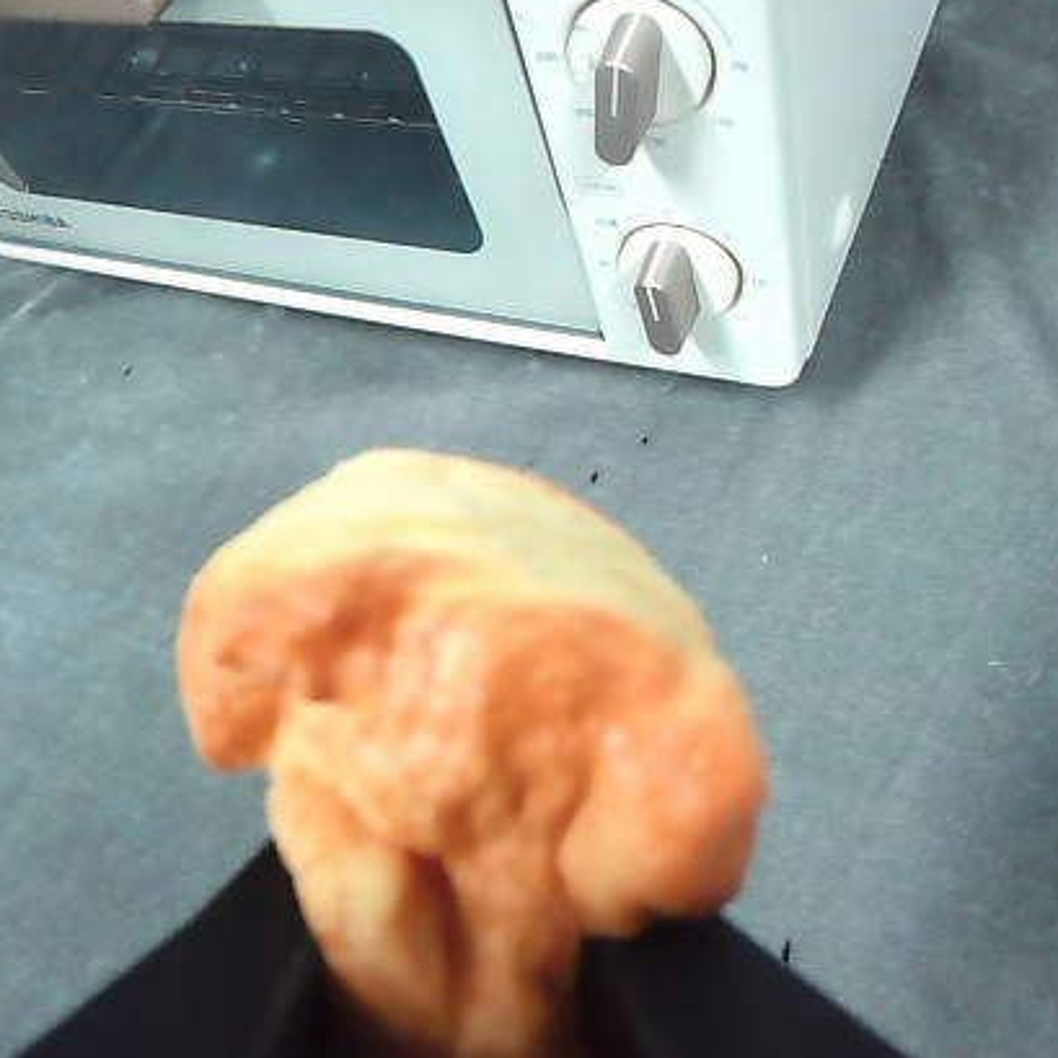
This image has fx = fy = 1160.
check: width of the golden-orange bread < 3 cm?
no
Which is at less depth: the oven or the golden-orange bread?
the golden-orange bread
